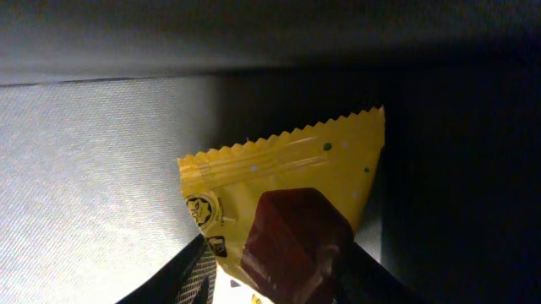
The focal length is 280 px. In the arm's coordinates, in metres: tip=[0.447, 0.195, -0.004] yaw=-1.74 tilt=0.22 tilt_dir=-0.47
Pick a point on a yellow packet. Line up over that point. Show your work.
Yellow packet: at (287, 176)
Going straight down, the gripper lands at: (267, 251)
Error right in the image ≈ 0.005 m
Error up in the image ≈ 0.032 m
Image right, in the arm's axes = (cos(yaw), sin(yaw)) = (cos(-1.74), sin(-1.74)) = (-0.168, -0.986)
Image up, in the arm's axes = (-sin(yaw), cos(yaw)) = (0.986, -0.168)
Move = error right × image right + error up × image up = 0.005 × (-0.168, -0.986) + 0.032 × (0.986, -0.168) = (0.031, -0.010) m
Goal = tip + move = (0.447, 0.195) + (0.031, -0.010) = (0.478, 0.185) m
Length of the move = √(0.031² + (-0.010)²) = 0.033 m
Lined up before moving (within 0.02 m)? 0.033 ≥ 0.02, so no
